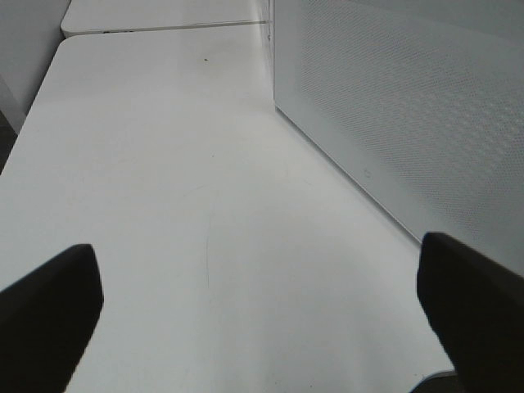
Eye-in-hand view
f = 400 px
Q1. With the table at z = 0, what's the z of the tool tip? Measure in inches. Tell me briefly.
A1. The drop is 9.7 inches.

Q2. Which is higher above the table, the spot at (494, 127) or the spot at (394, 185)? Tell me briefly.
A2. The spot at (494, 127) is higher.

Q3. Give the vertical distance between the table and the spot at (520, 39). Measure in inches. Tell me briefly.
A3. It's 8.9 inches up.

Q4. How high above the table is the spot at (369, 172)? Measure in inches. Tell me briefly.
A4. Its height is 1.5 inches.

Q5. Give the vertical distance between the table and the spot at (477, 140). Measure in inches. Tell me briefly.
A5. It's 5.9 inches up.

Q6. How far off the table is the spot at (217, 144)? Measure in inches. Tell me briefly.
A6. Its height is 0.0 inches.

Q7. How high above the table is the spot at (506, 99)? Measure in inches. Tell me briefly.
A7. Its height is 7.5 inches.

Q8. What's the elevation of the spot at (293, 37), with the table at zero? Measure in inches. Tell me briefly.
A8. Its height is 4.9 inches.

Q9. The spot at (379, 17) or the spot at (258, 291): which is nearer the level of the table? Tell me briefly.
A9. It's the spot at (258, 291).

